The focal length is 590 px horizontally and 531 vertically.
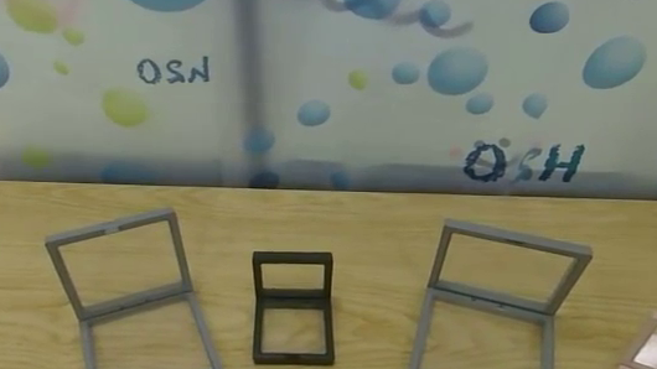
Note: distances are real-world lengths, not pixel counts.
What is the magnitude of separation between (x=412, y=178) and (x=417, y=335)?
0.822 ft

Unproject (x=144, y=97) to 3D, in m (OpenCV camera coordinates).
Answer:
(-0.204, -0.108, 0.628)

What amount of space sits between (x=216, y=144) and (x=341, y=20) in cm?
21.3

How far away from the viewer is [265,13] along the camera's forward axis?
1.879 ft

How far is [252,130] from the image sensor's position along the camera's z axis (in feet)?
2.20

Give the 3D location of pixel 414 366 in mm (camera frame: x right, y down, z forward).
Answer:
(68, 168, 510)

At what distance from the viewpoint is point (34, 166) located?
69.0 cm

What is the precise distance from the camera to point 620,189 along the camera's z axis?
2.392 feet

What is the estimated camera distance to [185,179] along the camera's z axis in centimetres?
71.8

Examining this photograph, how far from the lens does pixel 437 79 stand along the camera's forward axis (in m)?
0.63

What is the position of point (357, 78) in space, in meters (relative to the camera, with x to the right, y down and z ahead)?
(0.028, -0.126, 0.634)

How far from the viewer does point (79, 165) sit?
70.1cm

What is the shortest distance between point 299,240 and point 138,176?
246 millimetres

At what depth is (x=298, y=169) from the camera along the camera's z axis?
71.5cm

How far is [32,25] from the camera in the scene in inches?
22.16
